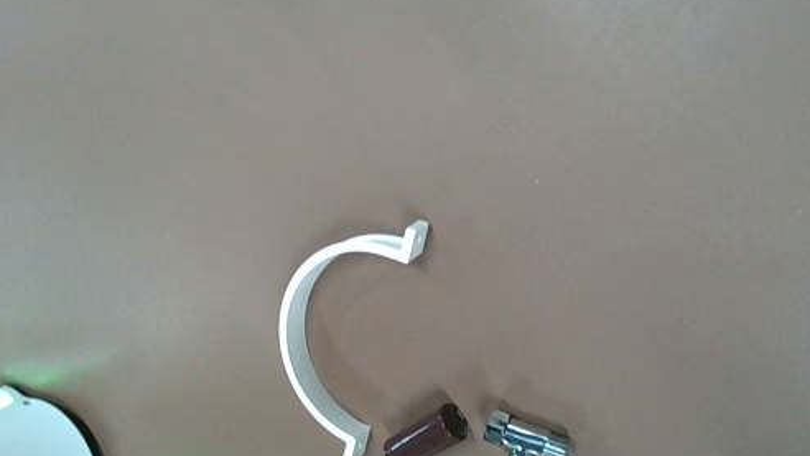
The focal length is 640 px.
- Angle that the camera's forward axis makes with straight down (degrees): 27°
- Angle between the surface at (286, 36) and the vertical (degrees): 90°
